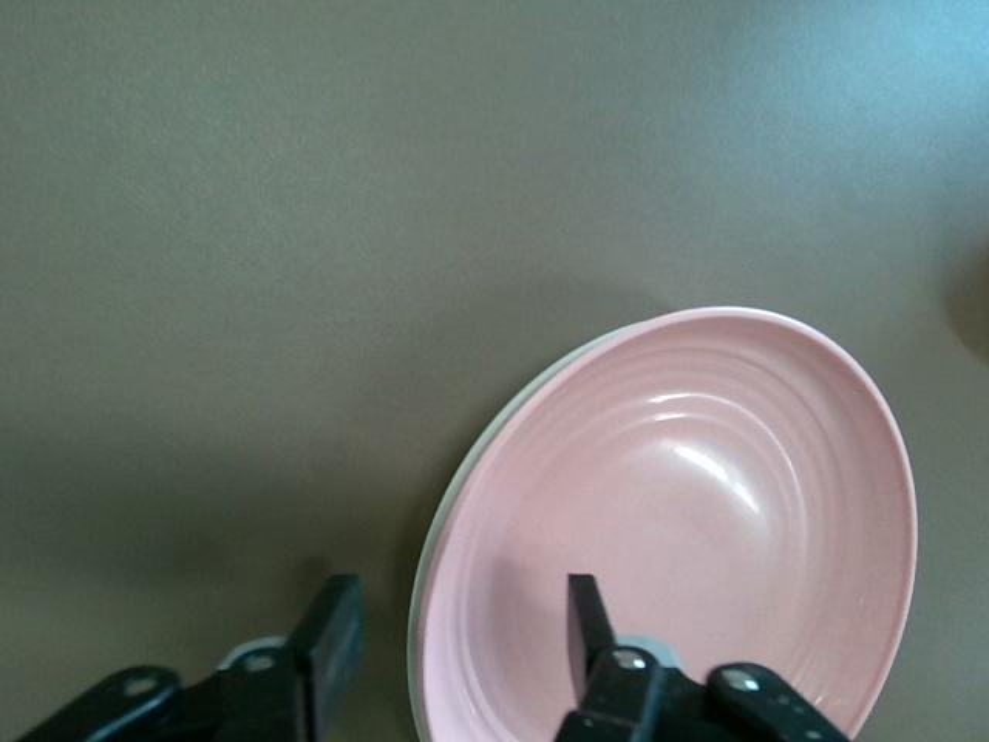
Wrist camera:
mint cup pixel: Mint cup not found.
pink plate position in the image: column 696, row 512
